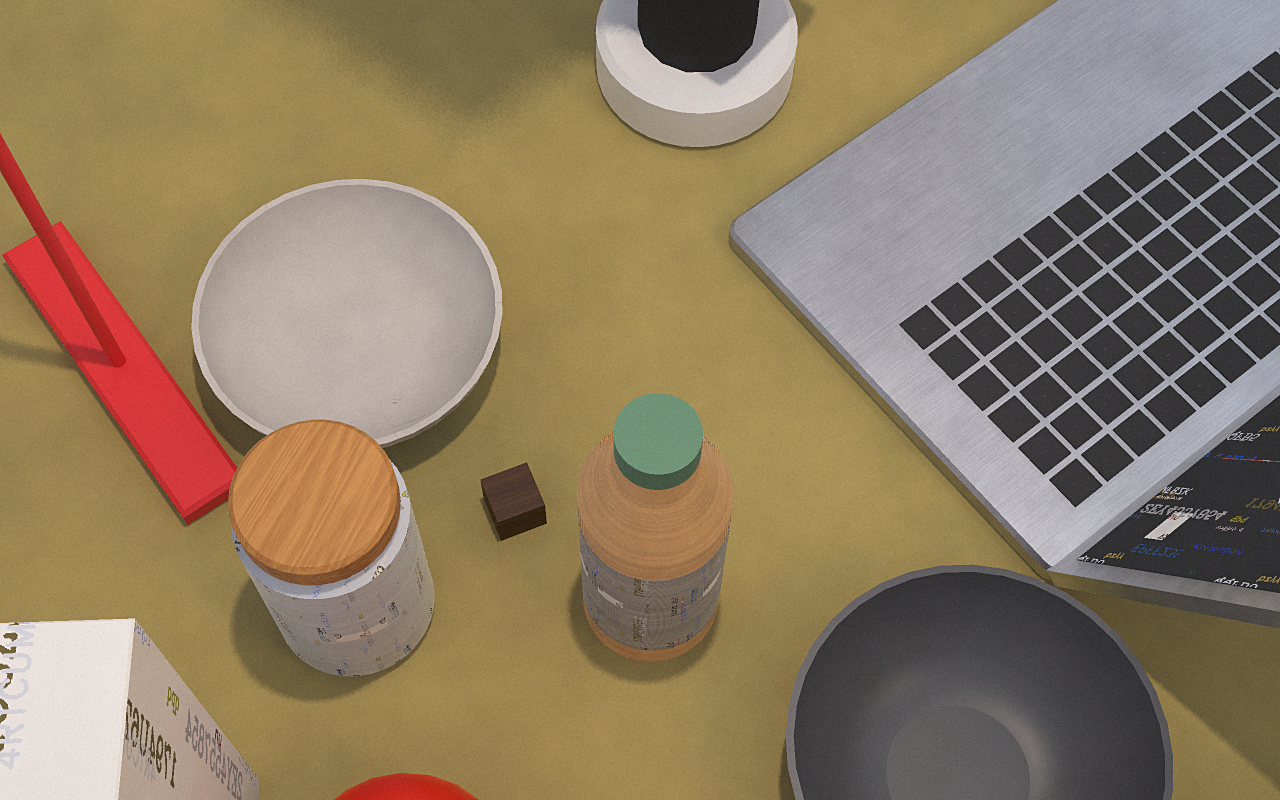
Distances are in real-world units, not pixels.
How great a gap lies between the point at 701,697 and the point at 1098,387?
221 millimetres

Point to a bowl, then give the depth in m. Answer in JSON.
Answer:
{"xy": [348, 310], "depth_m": 0.776}

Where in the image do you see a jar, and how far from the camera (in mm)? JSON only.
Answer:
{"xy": [332, 546], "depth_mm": 603}

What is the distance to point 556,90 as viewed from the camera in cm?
83.5

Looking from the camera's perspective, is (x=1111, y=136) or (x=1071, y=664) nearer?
(x=1071, y=664)

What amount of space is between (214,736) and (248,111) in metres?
0.340

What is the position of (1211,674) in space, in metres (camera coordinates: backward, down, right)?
(-0.710, 0.113, 0.235)

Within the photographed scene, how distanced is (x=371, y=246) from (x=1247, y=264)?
39.6cm

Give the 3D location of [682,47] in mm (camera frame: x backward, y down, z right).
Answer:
(-783, -160, 19)

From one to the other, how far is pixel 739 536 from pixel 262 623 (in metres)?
0.202

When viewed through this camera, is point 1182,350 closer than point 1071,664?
No

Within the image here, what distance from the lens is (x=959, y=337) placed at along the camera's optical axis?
764 millimetres

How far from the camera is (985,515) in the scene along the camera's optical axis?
73.6 cm

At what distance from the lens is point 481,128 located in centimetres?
82.5

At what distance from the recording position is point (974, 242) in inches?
30.94

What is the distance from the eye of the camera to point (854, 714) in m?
0.690

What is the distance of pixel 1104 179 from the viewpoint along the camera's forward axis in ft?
2.626

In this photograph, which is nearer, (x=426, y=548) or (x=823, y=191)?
(x=426, y=548)

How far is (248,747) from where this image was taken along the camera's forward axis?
69.2cm
